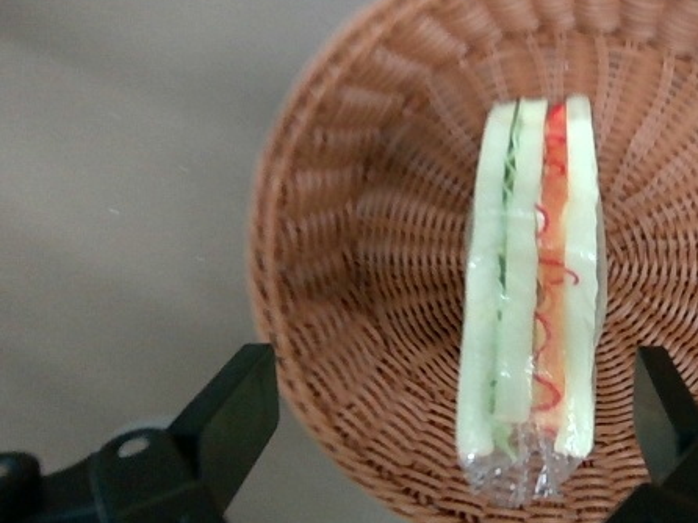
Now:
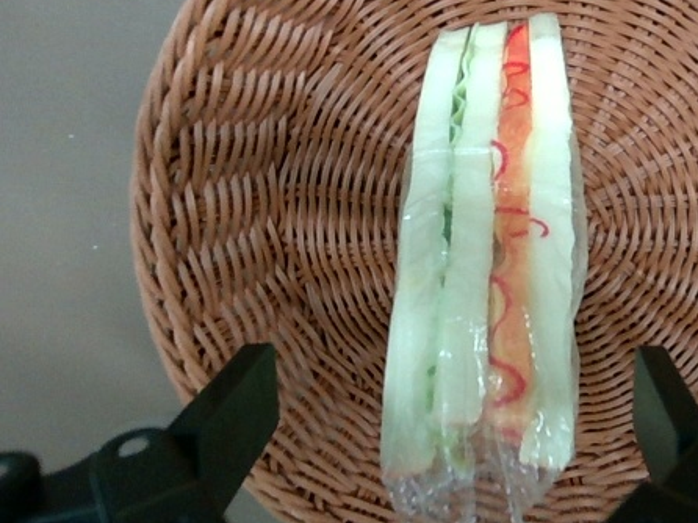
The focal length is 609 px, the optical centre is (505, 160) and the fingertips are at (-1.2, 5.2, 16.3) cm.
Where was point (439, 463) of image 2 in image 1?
[499, 450]
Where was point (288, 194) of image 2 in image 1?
[362, 226]
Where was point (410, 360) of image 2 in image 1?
[478, 376]
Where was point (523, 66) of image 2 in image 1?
[561, 140]
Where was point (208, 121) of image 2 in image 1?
[307, 170]
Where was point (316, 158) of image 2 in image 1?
[387, 198]
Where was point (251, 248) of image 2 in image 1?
[331, 267]
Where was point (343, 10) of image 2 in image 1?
[416, 82]
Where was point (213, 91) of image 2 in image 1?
[314, 149]
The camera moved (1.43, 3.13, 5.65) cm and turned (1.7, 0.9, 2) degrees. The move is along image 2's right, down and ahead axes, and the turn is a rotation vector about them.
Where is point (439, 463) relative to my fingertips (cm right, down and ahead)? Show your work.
In image 1: (499, 450)
Lens distortion: small
Corrected for the turn = (499, 450) rotated by (-1.7, -0.9, -2) degrees = (500, 473)
Parallax in x = 500 - 439 = 61 px
Pixels from centre = 500 - 505 = -5 px
Depth = (focal length * move right - pixels from centre * move ahead) / parallax = (609 * 1.43 - (-5) * 5.65) / 61 = (870.87 - (-28.25)) / 61 = 899.12 / 61 = 14.7 cm
Right of the camera = (x - centre x) * depth / focal length = (439 - 505) * 14.7 / 609 = -1.6 cm
Down from the camera = (y - centre y) * depth / focal length = (463 - 160) * 14.7 / 609 = 7.3 cm
Offset = (right, down, depth) - fingertips = (-1.6, 7.3, 14.7) - (-1.2, 5.2, 16.3) = (-0.4, 2.1, -1.6) cm
Between the fingers? no
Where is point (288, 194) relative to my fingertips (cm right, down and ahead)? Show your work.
In image 1: (362, 226)
Lens distortion: small
Corrected for the turn = (362, 226) rotated by (-1.7, -0.9, -2) degrees = (354, 250)
Parallax in x = 354 - 288 = 66 px
Pixels from centre = 354 - 505 = -151 px
Depth = (focal length * move right - pixels from centre * move ahead) / parallax = (609 * 1.43 - (-151) * 5.65) / 66 = (870.87 - (-853.15)) / 66 = 1724.02 / 66 = 26.1 cm
Right of the camera = (x - centre x) * depth / focal length = (288 - 505) * 26.1 / 609 = -9.3 cm
Down from the camera = (y - centre y) * depth / focal length = (194 - 160) * 26.1 / 609 = 1.5 cm
Offset = (right, down, depth) - fingertips = (-9.3, 1.5, 26.1) - (-1.2, 5.2, 16.3) = (-8.1, -3.7, 9.8) cm
Between the fingers? no
